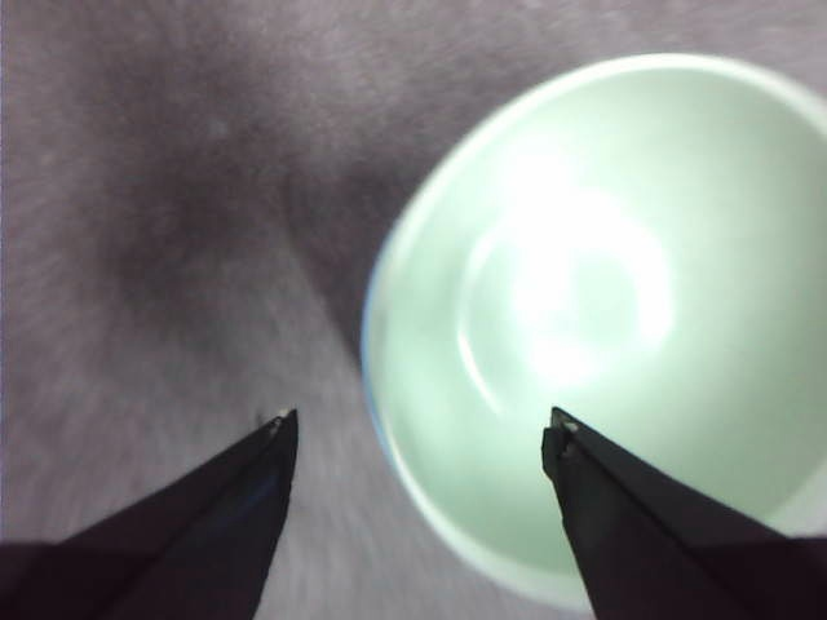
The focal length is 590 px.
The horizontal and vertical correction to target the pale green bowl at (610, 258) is 7.0 centimeters right and 1.3 centimeters up.
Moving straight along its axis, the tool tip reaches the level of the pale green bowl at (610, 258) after 9.9 centimeters.
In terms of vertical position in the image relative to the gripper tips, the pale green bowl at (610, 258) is further up.
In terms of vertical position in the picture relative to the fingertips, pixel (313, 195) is further up.
